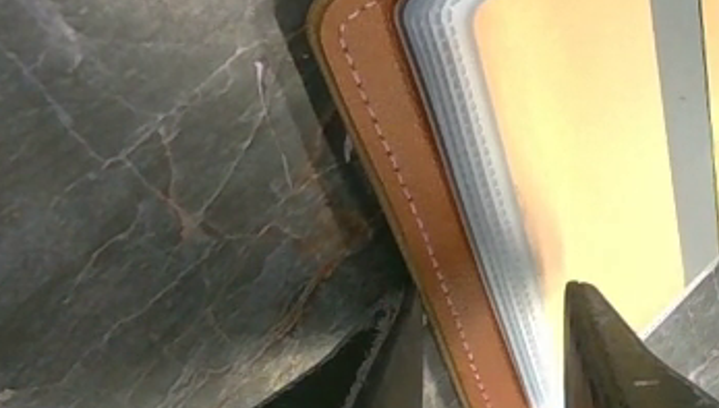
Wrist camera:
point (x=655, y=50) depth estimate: 0.15 m
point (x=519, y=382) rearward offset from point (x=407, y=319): 0.04 m
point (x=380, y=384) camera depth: 0.10 m
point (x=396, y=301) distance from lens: 0.13 m
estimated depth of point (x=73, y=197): 0.11 m
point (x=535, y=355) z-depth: 0.16 m
